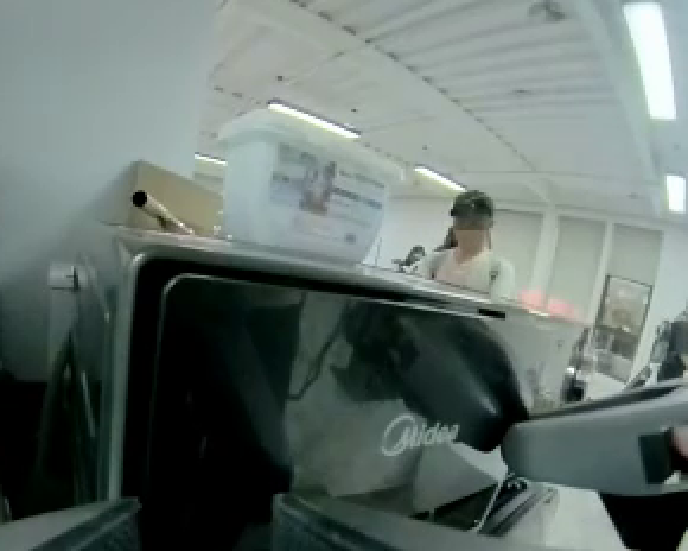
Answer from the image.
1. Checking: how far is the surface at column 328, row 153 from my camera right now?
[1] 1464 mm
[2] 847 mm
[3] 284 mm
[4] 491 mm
3
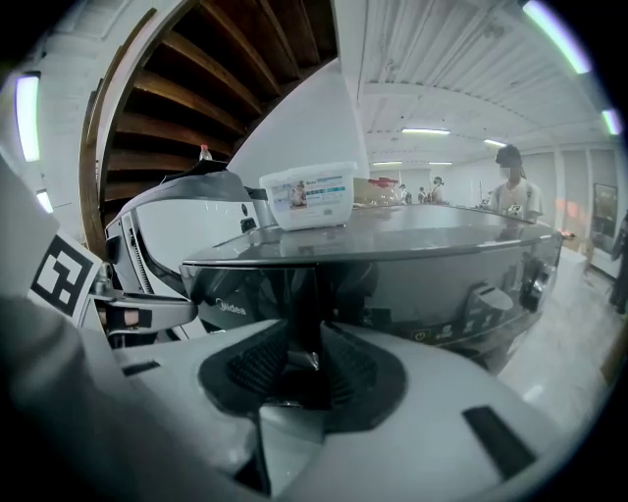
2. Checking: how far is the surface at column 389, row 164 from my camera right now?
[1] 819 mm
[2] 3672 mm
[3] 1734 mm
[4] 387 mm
2
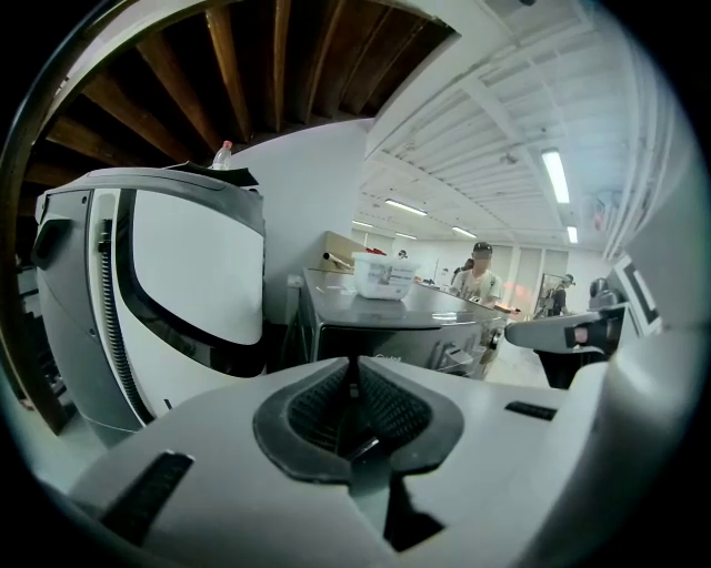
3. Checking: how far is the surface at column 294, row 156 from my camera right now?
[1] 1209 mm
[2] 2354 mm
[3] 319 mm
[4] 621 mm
1
